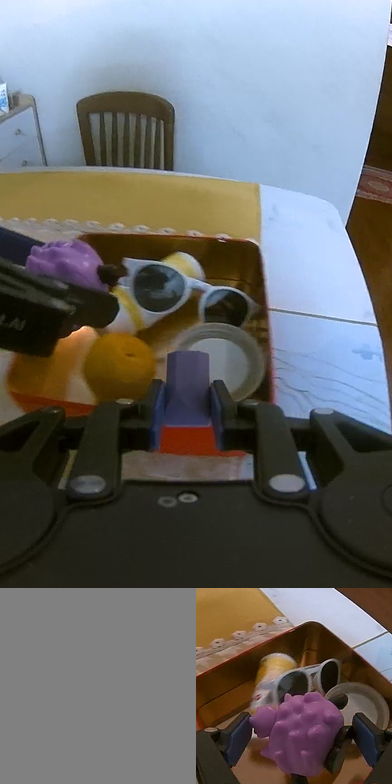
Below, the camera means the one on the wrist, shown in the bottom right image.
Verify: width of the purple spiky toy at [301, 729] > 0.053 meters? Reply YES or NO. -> NO.
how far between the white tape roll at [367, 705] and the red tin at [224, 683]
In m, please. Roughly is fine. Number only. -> 0.16
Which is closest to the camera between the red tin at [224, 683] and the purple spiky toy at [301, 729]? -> purple spiky toy
